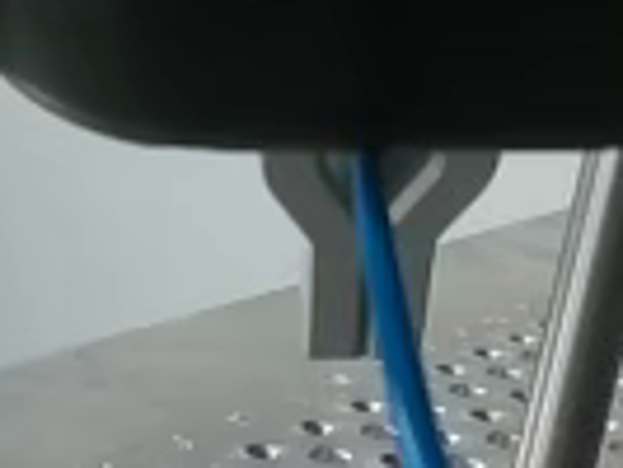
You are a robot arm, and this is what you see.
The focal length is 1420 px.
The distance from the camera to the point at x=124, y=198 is 147.5cm.
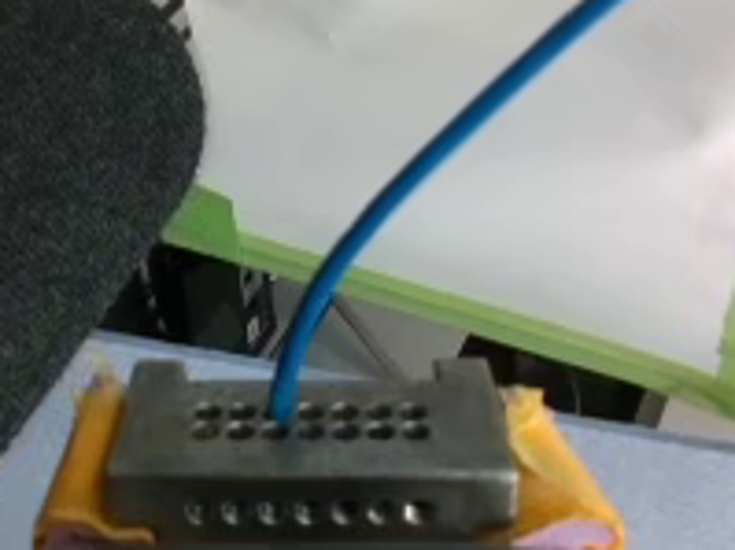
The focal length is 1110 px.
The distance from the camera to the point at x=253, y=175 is 54.1cm.
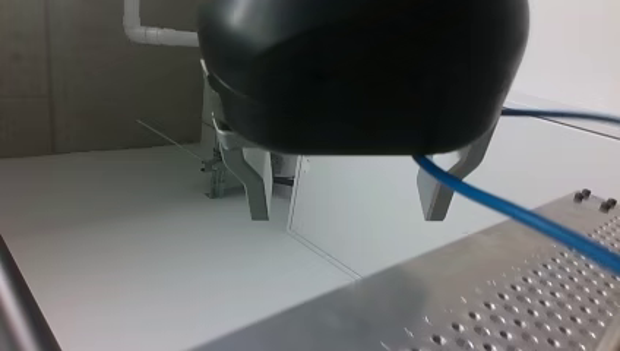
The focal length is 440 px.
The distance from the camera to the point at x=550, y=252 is 37.7cm.
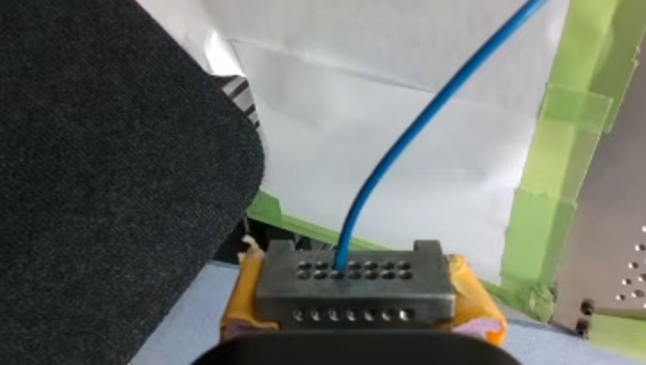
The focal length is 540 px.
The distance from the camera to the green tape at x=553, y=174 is 37.3cm.
